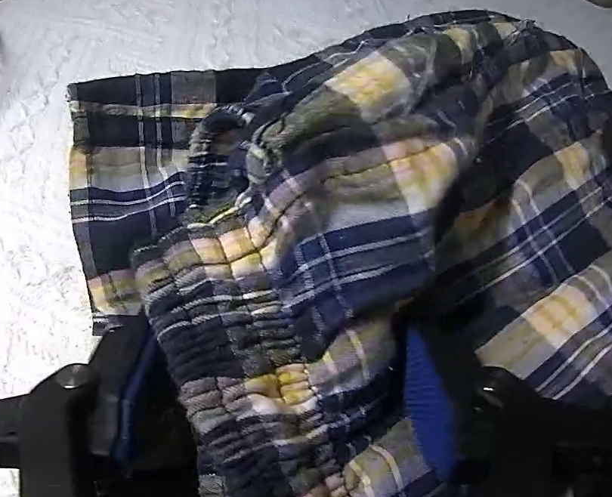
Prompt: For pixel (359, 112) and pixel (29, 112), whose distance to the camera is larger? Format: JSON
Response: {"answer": "pixel (29, 112)"}

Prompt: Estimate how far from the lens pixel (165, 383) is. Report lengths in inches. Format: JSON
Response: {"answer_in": 3.8}

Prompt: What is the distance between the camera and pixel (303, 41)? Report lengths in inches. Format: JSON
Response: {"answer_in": 7.9}

